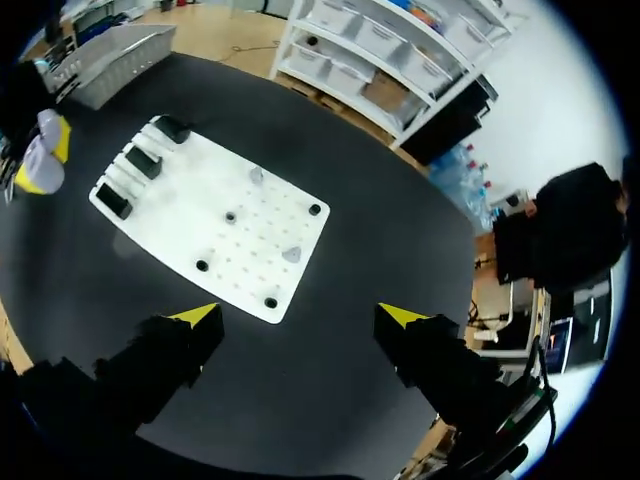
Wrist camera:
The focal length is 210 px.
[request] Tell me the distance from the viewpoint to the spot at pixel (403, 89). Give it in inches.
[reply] 46.4 inches.
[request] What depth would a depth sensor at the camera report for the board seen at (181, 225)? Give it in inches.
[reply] 8.0 inches.
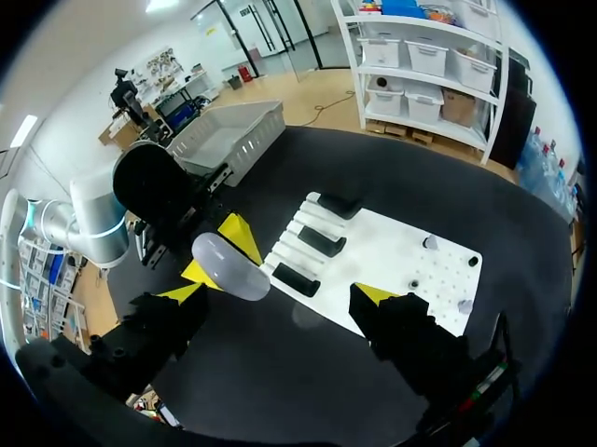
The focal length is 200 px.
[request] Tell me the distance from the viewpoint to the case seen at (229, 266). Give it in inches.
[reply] 4.2 inches.
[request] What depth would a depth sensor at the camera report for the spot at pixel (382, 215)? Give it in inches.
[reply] 10.4 inches.
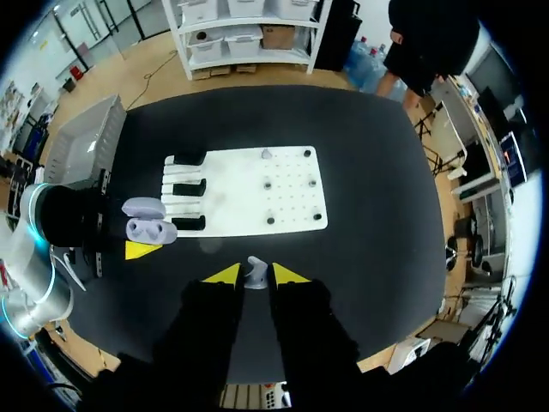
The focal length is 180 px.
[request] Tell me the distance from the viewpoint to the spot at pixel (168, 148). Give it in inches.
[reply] 13.1 inches.
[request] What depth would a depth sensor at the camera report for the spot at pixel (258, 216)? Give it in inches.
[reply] 11.8 inches.
